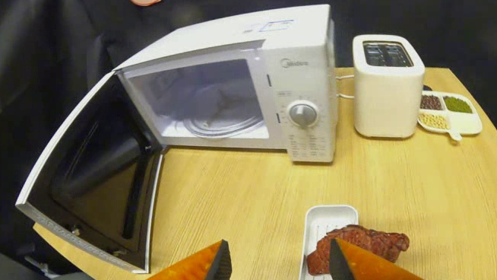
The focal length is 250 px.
### From where this photo was taken, how far away is the white toaster at (387, 87)?
It's about 35.2 cm away.

### From where this photo was taken, how far away is the small white ridged rectangular tray at (323, 221)?
It's about 32.1 cm away.

### From where this photo was taken, how far away is the surface at (241, 116)?
It's about 54.3 cm away.

